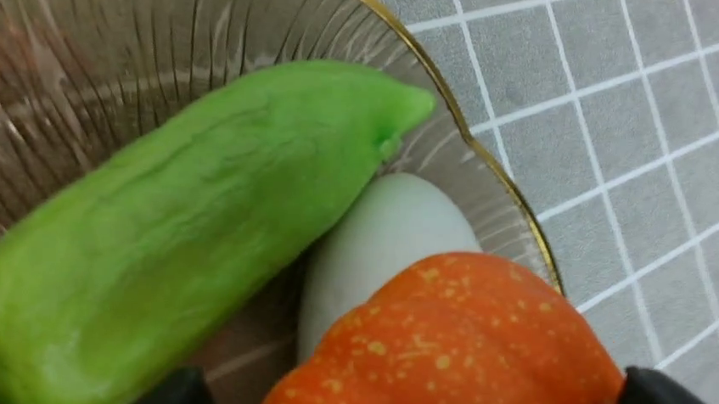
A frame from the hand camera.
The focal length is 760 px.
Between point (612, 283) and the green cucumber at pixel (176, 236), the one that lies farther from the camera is point (612, 283).
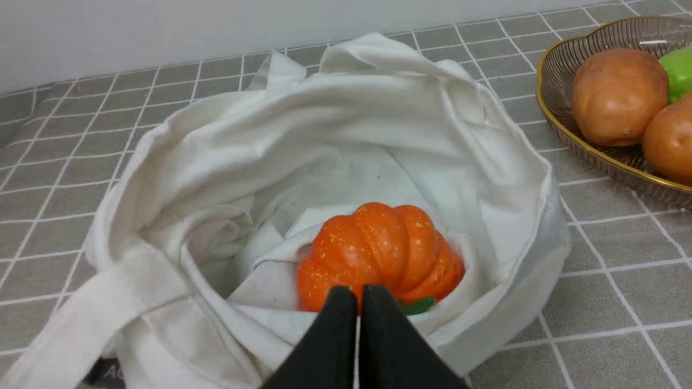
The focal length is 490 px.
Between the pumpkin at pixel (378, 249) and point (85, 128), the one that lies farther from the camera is point (85, 128).
